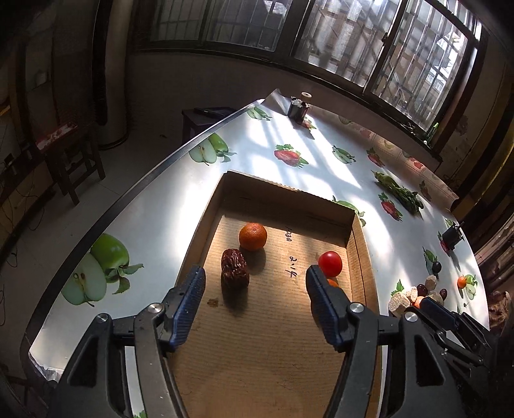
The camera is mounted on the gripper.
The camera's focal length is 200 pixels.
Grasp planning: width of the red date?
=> 2.5 cm
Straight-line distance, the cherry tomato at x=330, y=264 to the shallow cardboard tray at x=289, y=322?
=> 7.9 cm
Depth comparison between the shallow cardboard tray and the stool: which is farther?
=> The stool
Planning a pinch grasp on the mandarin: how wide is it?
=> 3.1 cm
